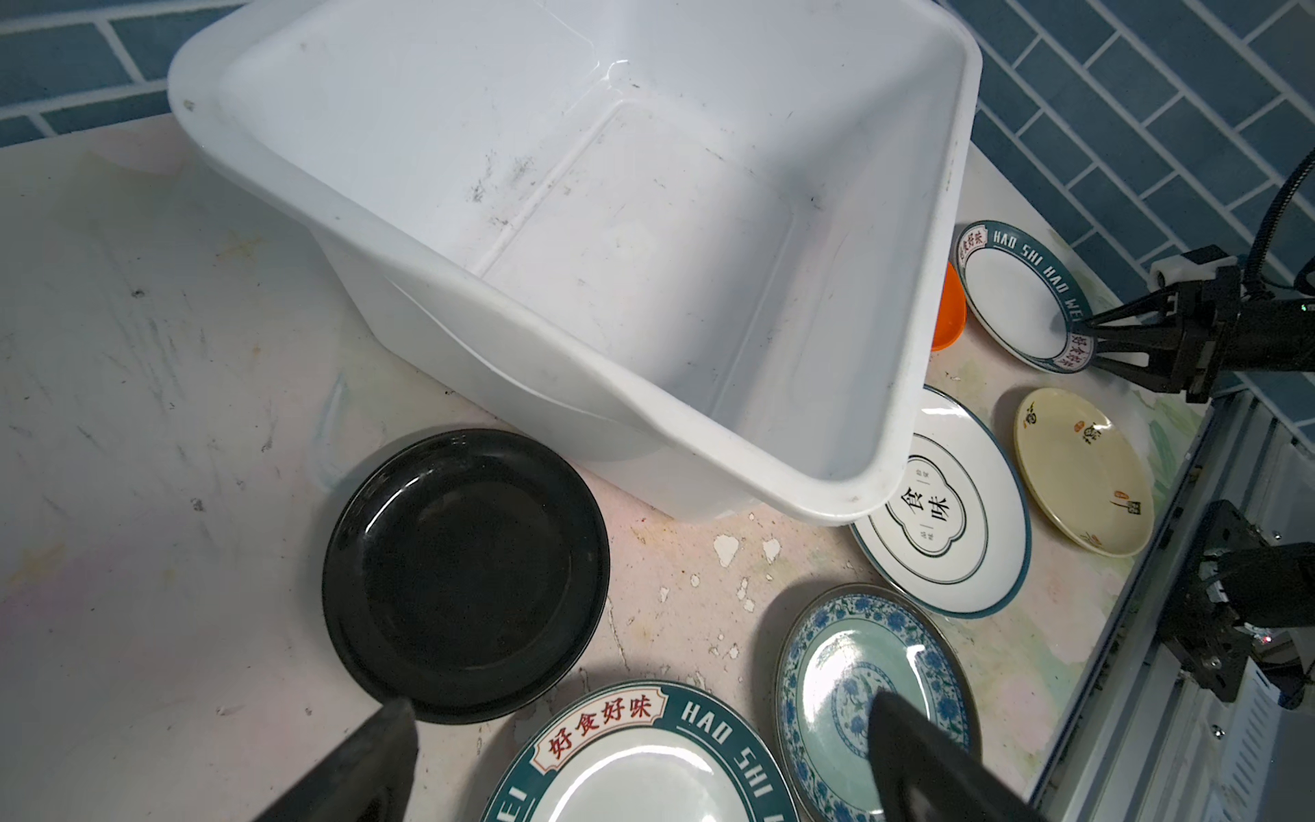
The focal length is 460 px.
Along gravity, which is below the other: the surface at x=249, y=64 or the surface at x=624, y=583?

the surface at x=624, y=583

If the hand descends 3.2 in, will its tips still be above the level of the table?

yep

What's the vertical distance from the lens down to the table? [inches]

approximately 11.6 in

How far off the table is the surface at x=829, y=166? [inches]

approximately 1.3 in

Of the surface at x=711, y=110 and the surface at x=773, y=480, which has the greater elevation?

the surface at x=773, y=480

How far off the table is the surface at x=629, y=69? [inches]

approximately 0.6 in

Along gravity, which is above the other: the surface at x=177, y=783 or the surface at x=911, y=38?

the surface at x=911, y=38

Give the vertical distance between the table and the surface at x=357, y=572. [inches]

approximately 0.7 in

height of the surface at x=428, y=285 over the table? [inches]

approximately 5.6 in

